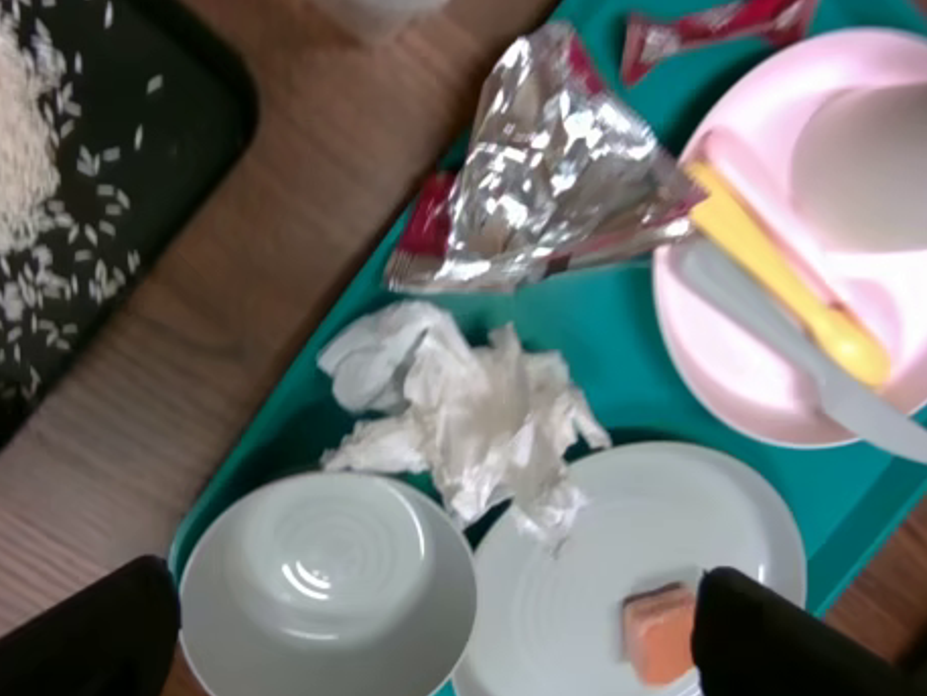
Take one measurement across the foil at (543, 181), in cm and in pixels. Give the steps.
Real size: about 12.0 cm
Edge pixels: (403, 291), (634, 112)
Size in pixels = sqrt((634 - 403)^2 + (291 - 112)^2) = 292 px
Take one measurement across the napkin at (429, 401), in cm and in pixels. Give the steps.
Real size: about 10.2 cm
Edge pixels: (319, 356), (561, 455)
Size in pixels = sqrt((561 - 319)^2 + (455 - 356)^2) = 261 px
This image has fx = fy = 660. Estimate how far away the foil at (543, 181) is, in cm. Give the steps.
Distance = focal length * real size / size in pixels = 660 * 12.0 / 292 = 27.1 cm
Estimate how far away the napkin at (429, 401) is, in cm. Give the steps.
Distance = focal length * real size / size in pixels = 660 * 10.2 / 261 = 25.8 cm
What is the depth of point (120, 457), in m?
0.285
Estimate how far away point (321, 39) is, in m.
0.262
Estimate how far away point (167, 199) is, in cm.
26.3
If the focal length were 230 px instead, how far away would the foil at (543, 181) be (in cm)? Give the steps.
Distance = focal length * real size / size in pixels = 230 * 12.0 / 292 = 9.5 cm
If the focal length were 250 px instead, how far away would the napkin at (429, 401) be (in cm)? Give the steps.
Distance = focal length * real size / size in pixels = 250 * 10.2 / 261 = 9.8 cm
